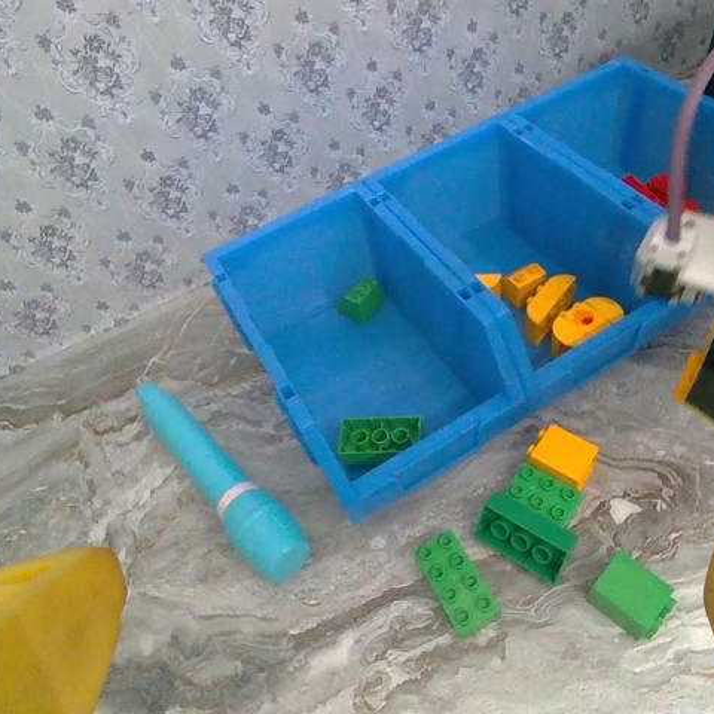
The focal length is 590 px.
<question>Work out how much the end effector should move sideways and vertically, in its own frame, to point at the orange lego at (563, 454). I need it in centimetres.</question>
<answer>The alignment correction needed for the orange lego at (563, 454) in the end effector's frame is 11.0 centimetres to the right and 17.2 centimetres down.</answer>
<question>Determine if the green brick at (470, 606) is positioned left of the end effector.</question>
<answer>no</answer>
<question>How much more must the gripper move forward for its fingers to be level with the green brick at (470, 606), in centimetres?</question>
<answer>20.3 centimetres in the pointing direction.</answer>
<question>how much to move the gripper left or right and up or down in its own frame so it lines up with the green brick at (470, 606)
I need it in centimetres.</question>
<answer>Move the gripper 4.0 centimetres to the right and 23.6 centimetres down.</answer>
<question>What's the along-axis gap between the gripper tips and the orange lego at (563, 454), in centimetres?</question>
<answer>Roughly 28.1 centimetres ahead of the tips.</answer>
